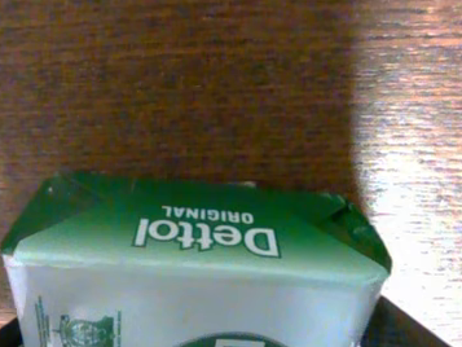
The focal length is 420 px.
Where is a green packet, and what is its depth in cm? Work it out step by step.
Pixel: (196, 286)
Opposite edges: (11, 286), (381, 286)
Apparent size = 381 - 11 = 370 px
Physical size ~ 5.2 cm
Depth = focal length * physical size / apparent size = 420 * 5.2 / 370 = 5.9 cm
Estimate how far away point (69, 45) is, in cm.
6.8
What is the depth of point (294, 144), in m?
0.076
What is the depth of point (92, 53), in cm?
6.8
